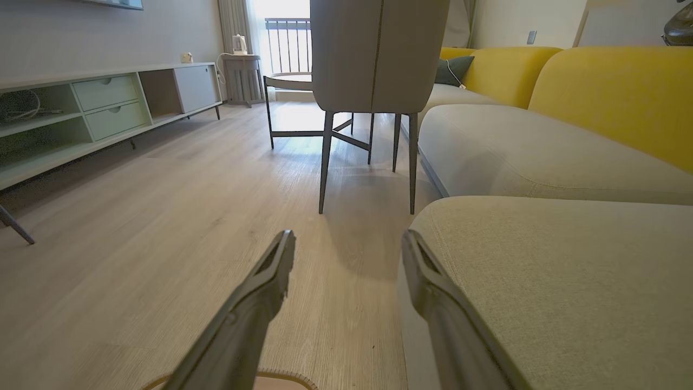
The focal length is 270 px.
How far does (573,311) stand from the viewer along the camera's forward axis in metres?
0.268

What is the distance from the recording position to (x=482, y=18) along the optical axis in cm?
296.7

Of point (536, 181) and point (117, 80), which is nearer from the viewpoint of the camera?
point (536, 181)

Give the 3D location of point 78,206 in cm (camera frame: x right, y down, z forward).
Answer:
(-119.4, 5.6, 116.2)

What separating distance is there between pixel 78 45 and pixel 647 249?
9.026 ft

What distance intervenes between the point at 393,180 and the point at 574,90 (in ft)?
3.165

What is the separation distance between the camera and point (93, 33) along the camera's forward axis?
5.842ft

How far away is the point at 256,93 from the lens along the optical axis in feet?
11.560

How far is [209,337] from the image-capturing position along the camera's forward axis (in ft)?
0.214

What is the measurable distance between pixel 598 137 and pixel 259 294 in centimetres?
116.7

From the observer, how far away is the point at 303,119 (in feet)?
8.837

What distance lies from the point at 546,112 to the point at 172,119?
2422 millimetres

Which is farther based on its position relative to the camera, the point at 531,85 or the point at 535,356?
the point at 531,85

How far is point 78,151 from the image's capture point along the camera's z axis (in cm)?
129.8

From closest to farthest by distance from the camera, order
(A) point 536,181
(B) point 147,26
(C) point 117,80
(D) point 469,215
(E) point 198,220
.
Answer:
(D) point 469,215 → (A) point 536,181 → (E) point 198,220 → (C) point 117,80 → (B) point 147,26

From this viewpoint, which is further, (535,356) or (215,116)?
(215,116)

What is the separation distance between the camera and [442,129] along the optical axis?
1.235 m

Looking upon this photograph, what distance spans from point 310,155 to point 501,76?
1437 mm

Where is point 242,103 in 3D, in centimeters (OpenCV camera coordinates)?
(-135.7, -119.8, 351.4)

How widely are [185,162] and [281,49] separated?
2.736 meters

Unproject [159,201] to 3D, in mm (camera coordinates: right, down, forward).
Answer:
(-842, 35, 1205)

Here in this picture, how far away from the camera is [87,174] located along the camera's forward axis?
4.858ft

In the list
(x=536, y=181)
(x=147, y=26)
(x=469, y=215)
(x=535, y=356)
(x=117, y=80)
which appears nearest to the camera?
(x=535, y=356)
